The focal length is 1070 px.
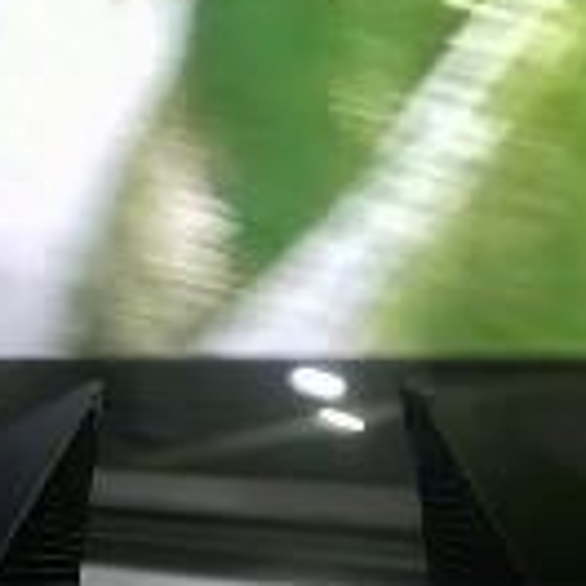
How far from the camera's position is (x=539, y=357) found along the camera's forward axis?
278 millimetres

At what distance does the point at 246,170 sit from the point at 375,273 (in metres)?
0.04

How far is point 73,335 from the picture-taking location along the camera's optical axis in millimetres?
340

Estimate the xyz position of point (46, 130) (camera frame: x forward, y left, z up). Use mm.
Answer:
(309, 72, 48)

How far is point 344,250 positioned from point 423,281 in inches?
0.89

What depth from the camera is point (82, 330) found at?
33.7 cm

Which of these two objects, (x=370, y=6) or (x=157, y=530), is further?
(x=157, y=530)

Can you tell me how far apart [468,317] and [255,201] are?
0.212 ft

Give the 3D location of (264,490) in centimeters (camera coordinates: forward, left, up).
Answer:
(33.5, 0.9, -6.1)

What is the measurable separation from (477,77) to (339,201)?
0.05 m

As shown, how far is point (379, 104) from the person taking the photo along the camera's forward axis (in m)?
0.26

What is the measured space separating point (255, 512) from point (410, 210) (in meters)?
0.12

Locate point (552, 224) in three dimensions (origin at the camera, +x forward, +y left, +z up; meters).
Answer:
(0.262, -0.063, 0.017)

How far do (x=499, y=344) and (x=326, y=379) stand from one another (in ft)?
0.17

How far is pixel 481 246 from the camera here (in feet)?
0.89

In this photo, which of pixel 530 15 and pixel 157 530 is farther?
pixel 157 530

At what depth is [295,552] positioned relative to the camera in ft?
1.10

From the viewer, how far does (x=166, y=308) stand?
1.051 feet

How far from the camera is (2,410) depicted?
36.8 centimetres

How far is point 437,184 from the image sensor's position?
0.880 feet
